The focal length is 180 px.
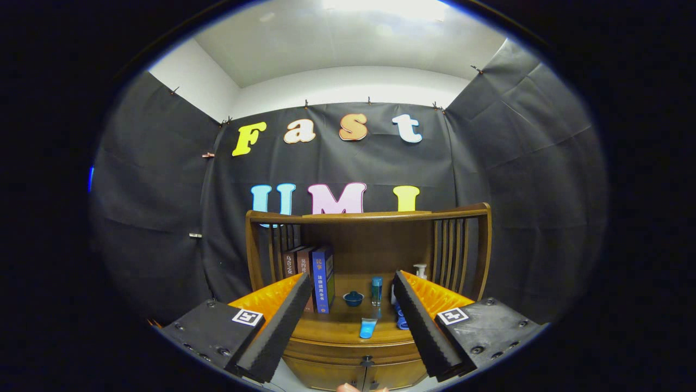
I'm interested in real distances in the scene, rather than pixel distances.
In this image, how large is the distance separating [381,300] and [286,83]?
2265 millimetres

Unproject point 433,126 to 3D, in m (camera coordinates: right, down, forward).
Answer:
(0.597, -0.655, 1.108)

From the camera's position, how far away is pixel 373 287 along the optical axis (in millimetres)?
553

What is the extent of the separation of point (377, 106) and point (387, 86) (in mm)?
466

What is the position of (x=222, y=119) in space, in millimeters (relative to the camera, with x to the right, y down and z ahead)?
(-1318, -971, 1254)

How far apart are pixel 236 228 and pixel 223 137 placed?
91.1 centimetres

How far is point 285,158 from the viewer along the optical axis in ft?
3.467

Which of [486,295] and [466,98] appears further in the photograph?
[466,98]

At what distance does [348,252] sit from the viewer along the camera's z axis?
2.195 ft

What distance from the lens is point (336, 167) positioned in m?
1.031

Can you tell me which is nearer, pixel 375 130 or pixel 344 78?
pixel 375 130

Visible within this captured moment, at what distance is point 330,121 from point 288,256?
41.21 inches

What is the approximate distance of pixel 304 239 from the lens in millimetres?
679

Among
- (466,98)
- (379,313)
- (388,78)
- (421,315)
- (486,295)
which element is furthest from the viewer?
(388,78)

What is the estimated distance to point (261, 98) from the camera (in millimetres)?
1364

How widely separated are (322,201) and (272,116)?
92.9 centimetres

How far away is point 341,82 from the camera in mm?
1355

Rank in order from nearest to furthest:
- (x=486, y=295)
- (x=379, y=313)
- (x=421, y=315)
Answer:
(x=421, y=315) < (x=379, y=313) < (x=486, y=295)

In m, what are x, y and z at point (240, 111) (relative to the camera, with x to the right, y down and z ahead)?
(-1.145, -1.087, 1.332)

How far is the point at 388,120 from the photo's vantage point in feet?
3.661

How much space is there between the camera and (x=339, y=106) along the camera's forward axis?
3.822ft

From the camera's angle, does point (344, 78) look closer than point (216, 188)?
No

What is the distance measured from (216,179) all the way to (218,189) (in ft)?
0.352
